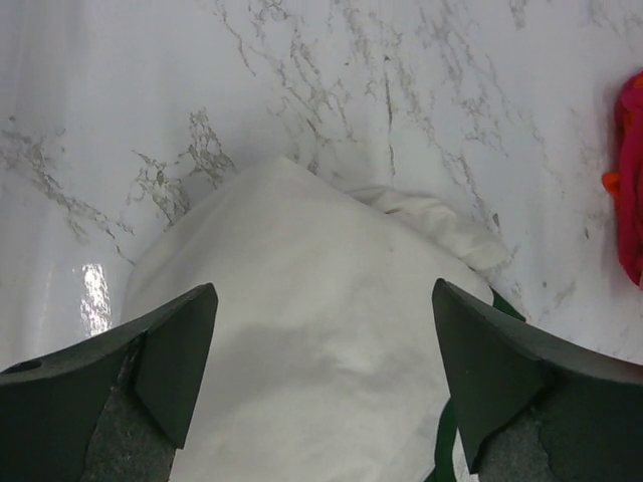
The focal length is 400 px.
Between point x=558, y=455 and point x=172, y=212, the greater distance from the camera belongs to point x=172, y=212.
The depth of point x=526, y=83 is 0.383 metres.
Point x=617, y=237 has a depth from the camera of 0.443 metres.
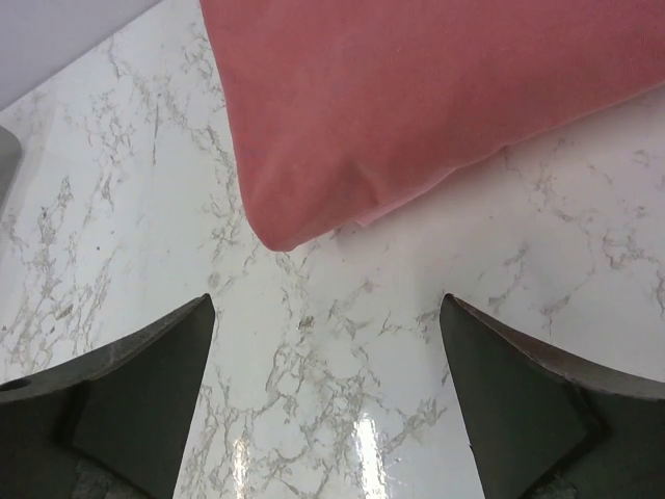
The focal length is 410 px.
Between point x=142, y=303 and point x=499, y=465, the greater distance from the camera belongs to point x=142, y=303.
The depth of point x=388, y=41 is 0.197 metres.
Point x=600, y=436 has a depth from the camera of 0.062 metres.
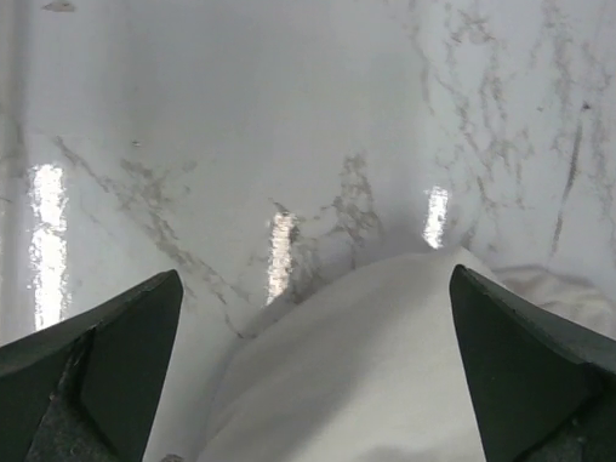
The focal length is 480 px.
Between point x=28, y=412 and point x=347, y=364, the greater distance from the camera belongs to point x=347, y=364.
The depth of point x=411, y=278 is 0.232 metres.
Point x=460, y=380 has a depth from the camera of 0.244 metres.
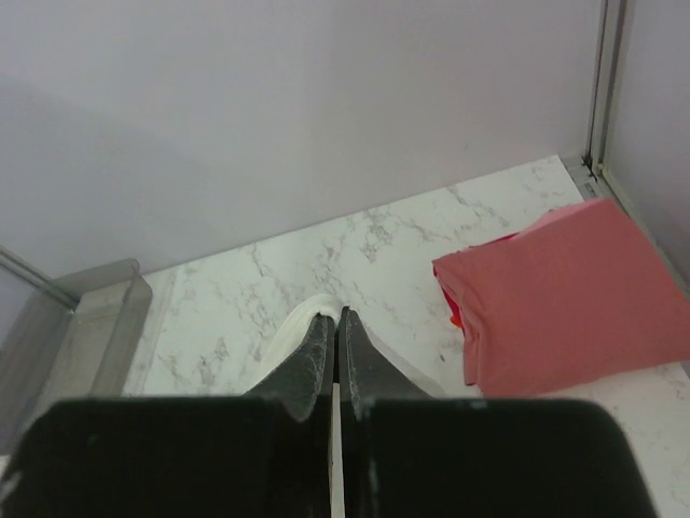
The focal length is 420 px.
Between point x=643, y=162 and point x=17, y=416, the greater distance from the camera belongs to point x=17, y=416.
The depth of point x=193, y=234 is 0.888 metres.
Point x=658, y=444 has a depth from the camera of 0.467 metres.
